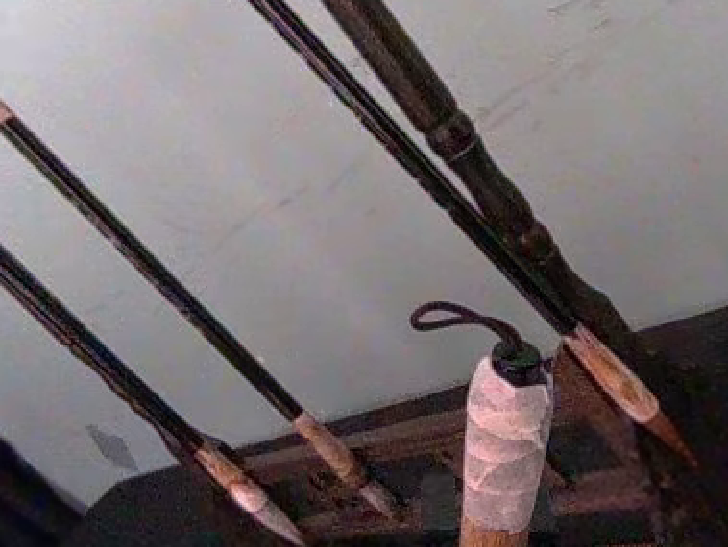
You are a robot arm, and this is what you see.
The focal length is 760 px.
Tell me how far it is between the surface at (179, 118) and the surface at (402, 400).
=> 25.8 centimeters
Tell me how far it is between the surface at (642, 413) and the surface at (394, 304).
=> 30.1 centimeters
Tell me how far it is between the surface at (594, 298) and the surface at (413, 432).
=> 11.1 centimeters
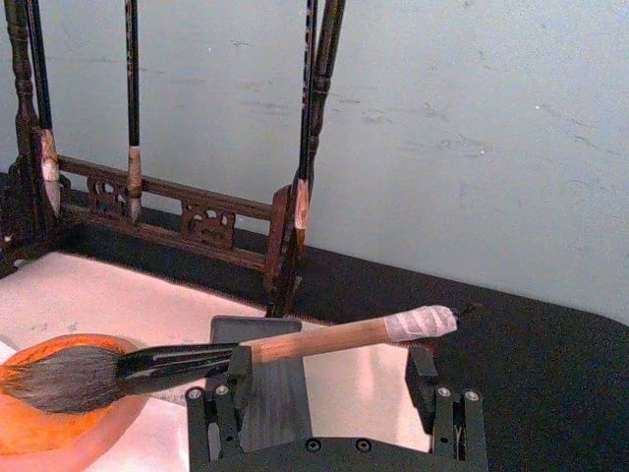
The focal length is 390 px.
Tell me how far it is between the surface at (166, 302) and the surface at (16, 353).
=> 11.5 centimeters
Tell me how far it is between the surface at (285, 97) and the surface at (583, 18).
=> 28.9 centimeters
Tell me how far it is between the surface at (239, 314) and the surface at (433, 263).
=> 24.8 centimeters
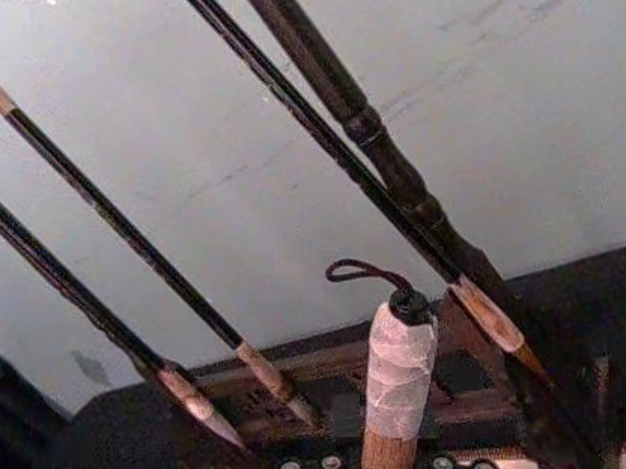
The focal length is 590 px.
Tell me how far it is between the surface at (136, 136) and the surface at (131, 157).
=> 2.8 centimeters
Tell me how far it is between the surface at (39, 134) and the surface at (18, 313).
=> 63.8 centimeters
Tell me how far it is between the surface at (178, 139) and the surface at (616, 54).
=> 32.5 centimeters
